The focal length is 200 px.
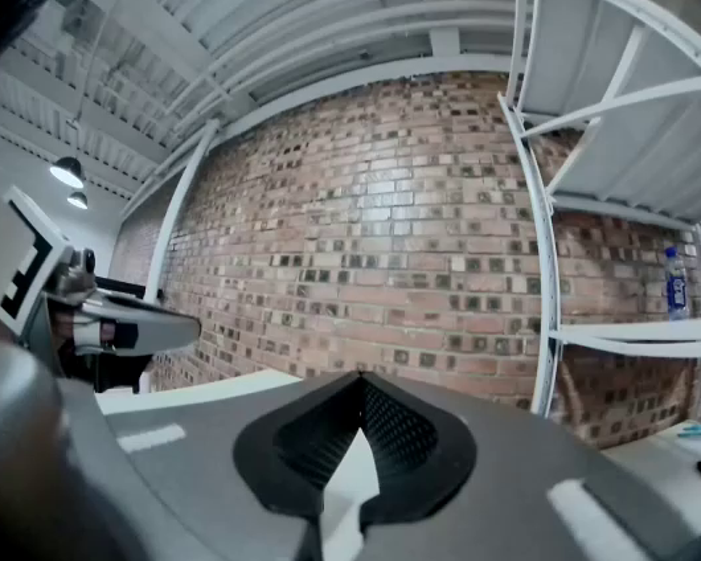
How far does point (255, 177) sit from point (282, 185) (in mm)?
275

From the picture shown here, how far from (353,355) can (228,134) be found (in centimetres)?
212.6

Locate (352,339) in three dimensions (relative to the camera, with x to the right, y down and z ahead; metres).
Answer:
(0.006, 0.197, 0.654)

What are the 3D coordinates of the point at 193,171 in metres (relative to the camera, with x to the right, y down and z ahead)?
(-1.310, -0.878, 1.293)

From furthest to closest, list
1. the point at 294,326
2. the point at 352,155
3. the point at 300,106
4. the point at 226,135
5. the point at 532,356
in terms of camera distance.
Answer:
the point at 226,135
the point at 300,106
the point at 352,155
the point at 294,326
the point at 532,356

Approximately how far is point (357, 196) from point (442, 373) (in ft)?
2.304

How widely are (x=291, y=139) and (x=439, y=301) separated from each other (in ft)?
3.926

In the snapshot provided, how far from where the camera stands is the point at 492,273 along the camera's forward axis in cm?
52.7

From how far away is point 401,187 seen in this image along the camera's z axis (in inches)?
27.52

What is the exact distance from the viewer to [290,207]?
34.94 inches

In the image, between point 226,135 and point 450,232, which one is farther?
point 226,135

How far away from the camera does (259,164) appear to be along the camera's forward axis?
3.547 ft

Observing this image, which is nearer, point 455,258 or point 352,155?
point 455,258

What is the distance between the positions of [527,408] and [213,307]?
1386 millimetres

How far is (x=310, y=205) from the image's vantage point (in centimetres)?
84.2

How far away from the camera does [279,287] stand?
0.811 m

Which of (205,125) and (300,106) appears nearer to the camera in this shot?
(300,106)

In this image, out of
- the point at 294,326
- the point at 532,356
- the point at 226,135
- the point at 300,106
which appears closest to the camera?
the point at 532,356

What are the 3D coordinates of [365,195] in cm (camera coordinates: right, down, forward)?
(5.8, -33.8, 74.8)

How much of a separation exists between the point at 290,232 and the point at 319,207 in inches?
6.68

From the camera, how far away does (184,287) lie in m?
1.145

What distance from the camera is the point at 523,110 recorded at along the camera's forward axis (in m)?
0.498

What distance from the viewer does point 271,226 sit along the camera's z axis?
0.905m
